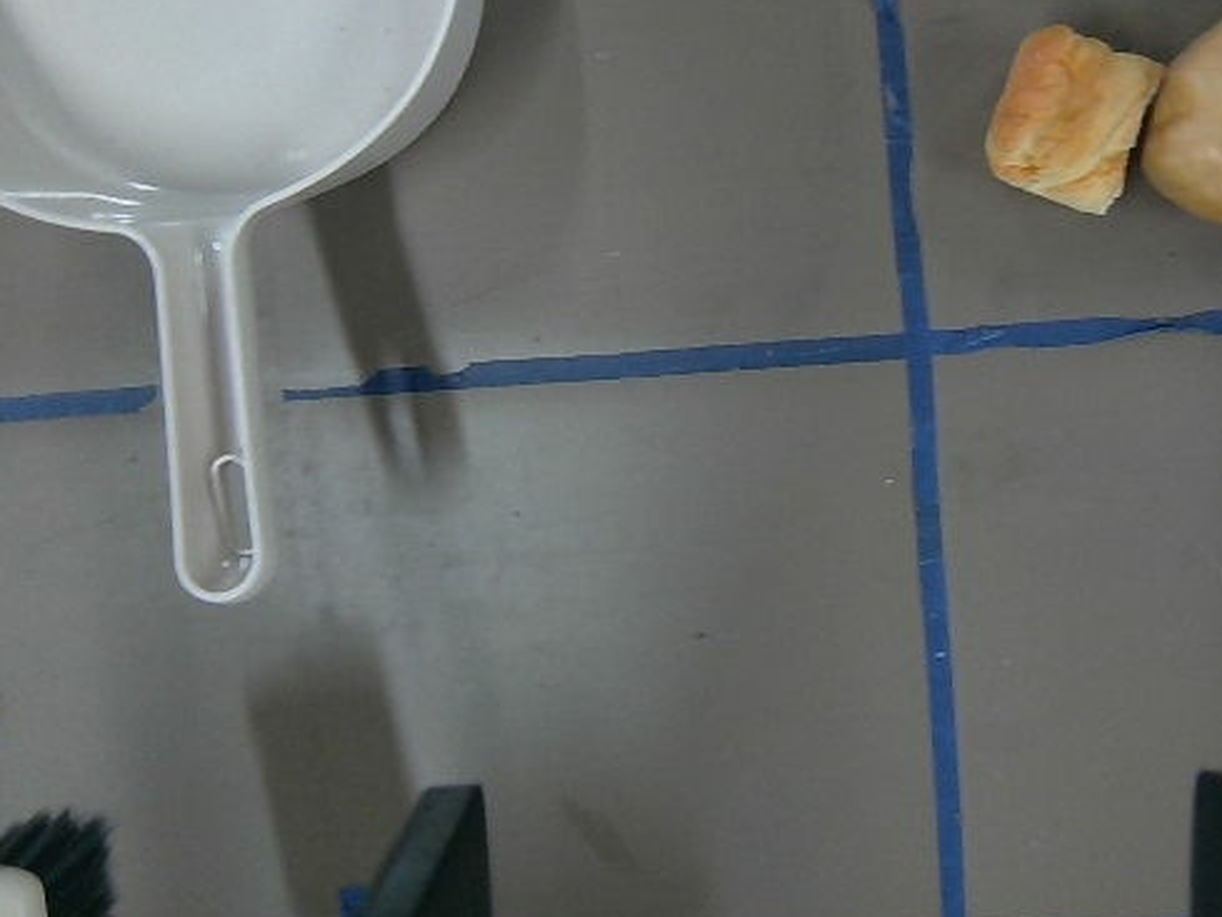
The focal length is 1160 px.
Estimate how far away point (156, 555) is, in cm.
47.1
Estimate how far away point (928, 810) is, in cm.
46.0
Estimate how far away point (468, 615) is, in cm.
46.4
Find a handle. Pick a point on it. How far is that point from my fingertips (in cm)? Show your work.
Where the fingertips would meet: pixel (830, 805), depth ≈ 16.0 cm
Handle: pixel (198, 261), depth ≈ 39.4 cm
Forward = object depth - fingertip depth = 39.4 - 16.0 = 23.4 cm
Right of the fingertips ≈ -19.7 cm
Down from the fingertips ≈ -10.0 cm
Distance = sqrt(forward^2 + right^2 + down^2) = sqrt(23.4^2 + (-19.7)^2 + (-10.0)^2) = 32.2 cm
